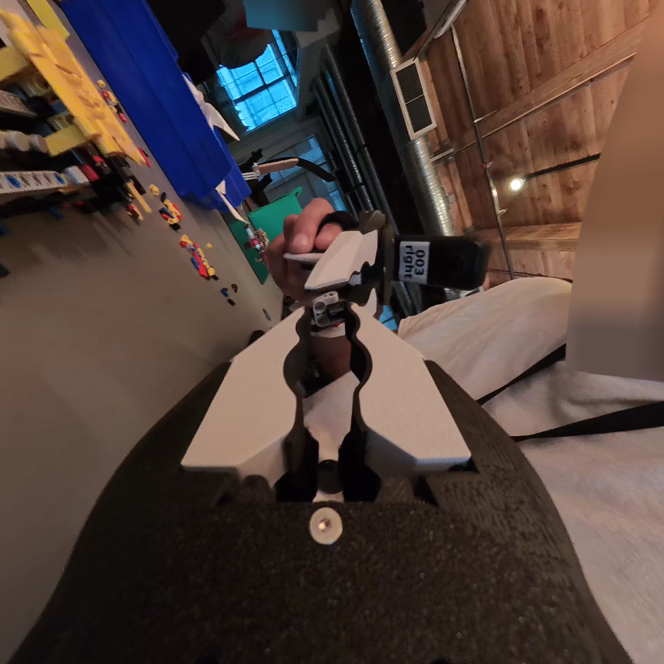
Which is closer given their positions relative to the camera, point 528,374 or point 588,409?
point 588,409

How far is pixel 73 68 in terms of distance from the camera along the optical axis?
156 mm

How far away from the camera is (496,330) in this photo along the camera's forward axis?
33.5 centimetres

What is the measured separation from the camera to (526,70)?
8.316ft

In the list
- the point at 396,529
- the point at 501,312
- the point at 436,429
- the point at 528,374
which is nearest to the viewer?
the point at 396,529

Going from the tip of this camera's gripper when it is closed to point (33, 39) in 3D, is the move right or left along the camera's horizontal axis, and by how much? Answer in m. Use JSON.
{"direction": "left", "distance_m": 0.138}

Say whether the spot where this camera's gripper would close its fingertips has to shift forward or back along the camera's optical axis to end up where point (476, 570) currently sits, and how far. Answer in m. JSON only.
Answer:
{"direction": "back", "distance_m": 0.108}

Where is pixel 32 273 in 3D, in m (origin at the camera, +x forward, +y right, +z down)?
(0.148, -0.160, -0.031)

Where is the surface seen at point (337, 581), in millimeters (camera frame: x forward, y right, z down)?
(43, 1, 39)

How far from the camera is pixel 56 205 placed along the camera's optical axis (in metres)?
0.178

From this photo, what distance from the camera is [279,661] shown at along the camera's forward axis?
0.120 ft

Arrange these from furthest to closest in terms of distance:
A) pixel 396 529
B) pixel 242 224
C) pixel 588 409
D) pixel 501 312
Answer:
pixel 242 224
pixel 501 312
pixel 588 409
pixel 396 529

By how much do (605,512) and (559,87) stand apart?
9.924 feet

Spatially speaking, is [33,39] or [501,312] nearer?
[33,39]

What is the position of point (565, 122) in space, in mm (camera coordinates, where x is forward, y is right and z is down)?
(2437, 2041, -1835)

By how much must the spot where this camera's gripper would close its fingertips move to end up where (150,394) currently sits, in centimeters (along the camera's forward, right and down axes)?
(3.4, -12.1, 5.6)

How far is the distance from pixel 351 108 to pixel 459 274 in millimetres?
5916

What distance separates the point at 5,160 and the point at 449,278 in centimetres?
29.7

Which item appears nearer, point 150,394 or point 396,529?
point 396,529

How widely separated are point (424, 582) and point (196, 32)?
1876mm

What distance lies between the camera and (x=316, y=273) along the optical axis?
15.0cm

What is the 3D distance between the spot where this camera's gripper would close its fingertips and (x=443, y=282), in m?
0.146

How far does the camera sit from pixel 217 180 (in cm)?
45.2

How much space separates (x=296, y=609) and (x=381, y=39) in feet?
13.774

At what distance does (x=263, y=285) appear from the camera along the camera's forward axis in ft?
2.607

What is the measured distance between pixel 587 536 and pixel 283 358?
0.221 meters

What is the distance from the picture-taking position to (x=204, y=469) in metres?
0.063
